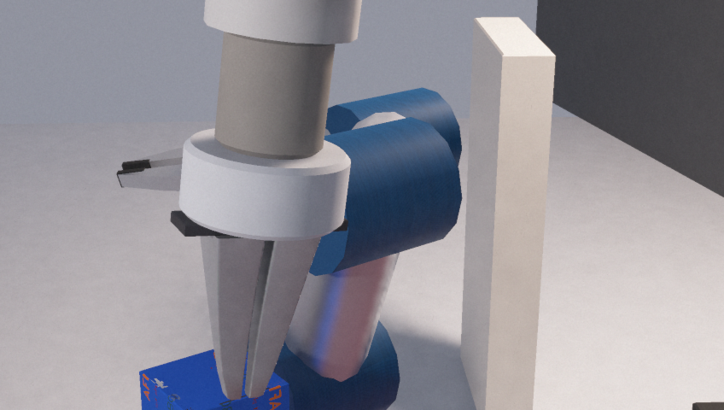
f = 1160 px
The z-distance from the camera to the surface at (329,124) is 1.09 meters.
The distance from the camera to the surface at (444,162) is 0.84 meters.
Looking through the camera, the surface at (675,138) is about 4.64 meters away.
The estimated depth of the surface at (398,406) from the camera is 2.91 meters.
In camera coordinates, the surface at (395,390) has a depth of 0.97 meters.
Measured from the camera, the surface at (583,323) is 3.36 meters away.
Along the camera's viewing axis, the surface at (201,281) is 3.62 meters out.
